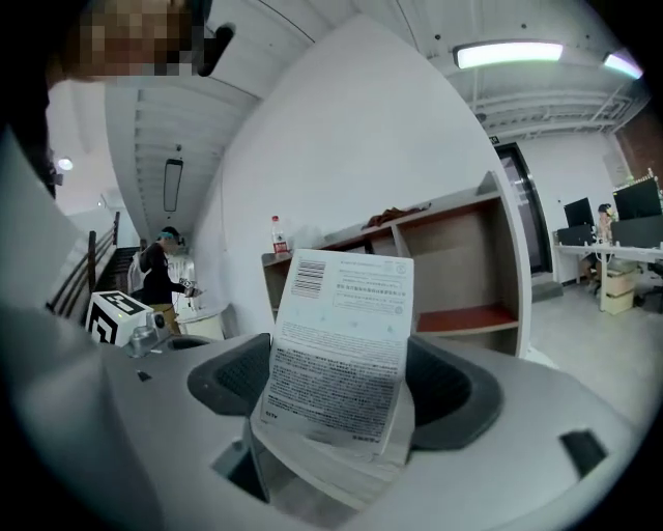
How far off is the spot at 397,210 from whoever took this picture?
15.9 in.

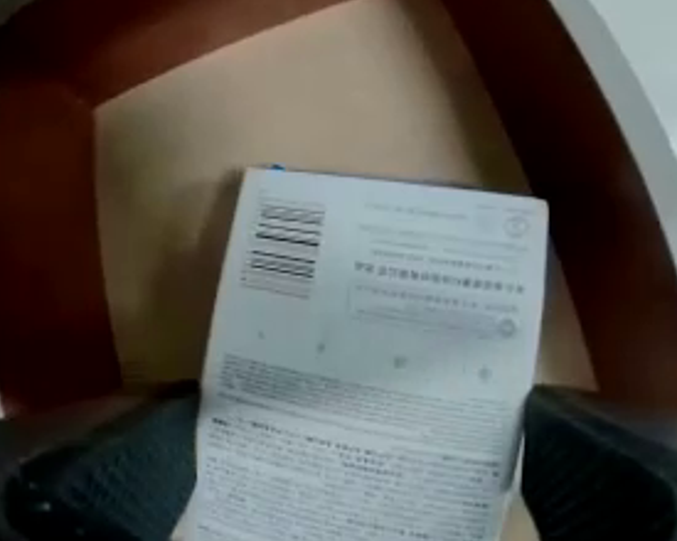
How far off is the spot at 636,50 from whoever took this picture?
7.3 in.

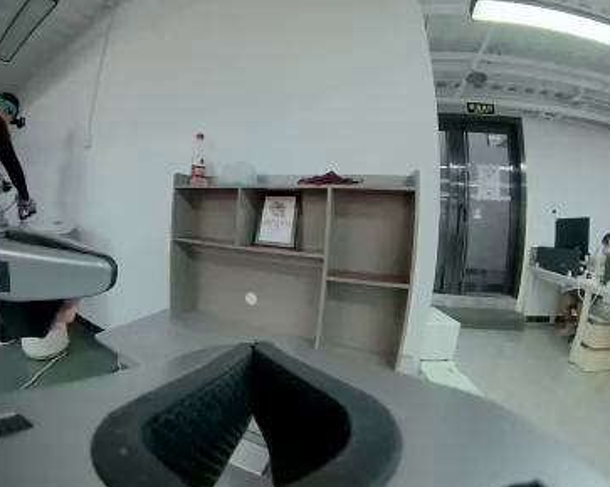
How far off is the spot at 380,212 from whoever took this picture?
34.2 in.

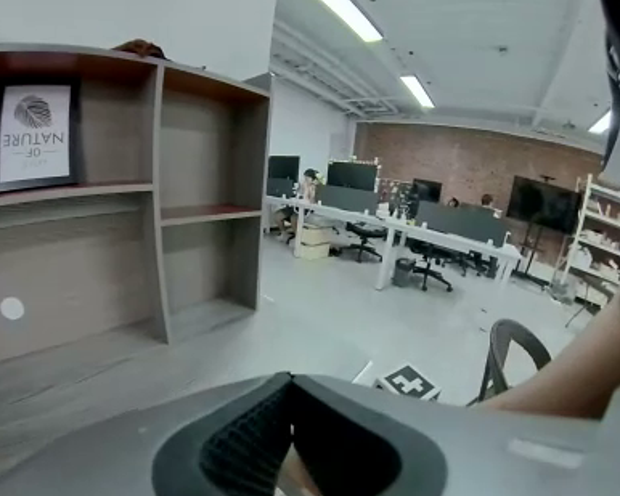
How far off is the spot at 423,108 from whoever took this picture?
163.5 in.

